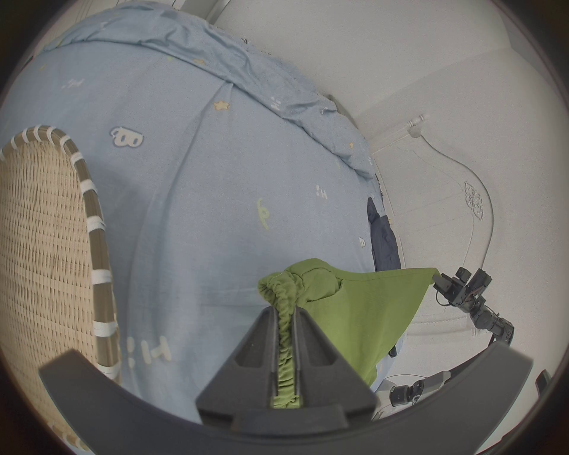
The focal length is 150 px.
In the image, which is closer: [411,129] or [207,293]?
[207,293]

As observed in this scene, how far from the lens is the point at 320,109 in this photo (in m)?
0.46

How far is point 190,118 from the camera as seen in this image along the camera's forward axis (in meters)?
0.19

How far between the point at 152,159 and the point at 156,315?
180mm

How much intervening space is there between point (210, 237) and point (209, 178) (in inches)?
3.32

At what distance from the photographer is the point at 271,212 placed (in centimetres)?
25.5

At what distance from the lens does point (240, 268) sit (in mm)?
192

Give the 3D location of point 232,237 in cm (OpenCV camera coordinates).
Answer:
(-6.8, 1.3, 19.8)

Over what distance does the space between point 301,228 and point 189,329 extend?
0.779ft

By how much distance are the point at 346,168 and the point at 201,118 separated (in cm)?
56.0

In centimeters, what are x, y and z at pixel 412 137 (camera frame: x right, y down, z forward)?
(91.4, -64.4, 79.8)

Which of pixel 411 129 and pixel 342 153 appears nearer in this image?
pixel 342 153

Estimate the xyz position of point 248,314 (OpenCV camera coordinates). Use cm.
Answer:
(-4.6, 11.1, 17.9)

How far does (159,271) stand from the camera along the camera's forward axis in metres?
0.13

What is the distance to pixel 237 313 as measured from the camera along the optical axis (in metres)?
0.17

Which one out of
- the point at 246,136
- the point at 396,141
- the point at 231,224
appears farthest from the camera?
the point at 396,141

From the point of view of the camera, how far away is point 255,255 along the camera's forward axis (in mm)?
212

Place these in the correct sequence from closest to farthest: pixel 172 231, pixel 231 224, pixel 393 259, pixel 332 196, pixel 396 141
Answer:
pixel 172 231 → pixel 231 224 → pixel 332 196 → pixel 393 259 → pixel 396 141

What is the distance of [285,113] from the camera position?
0.37 meters

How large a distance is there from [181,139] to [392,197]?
1134 mm

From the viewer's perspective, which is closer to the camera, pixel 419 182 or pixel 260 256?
pixel 260 256

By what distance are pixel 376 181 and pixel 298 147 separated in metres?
0.80

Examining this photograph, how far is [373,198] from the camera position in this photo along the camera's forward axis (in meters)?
0.76
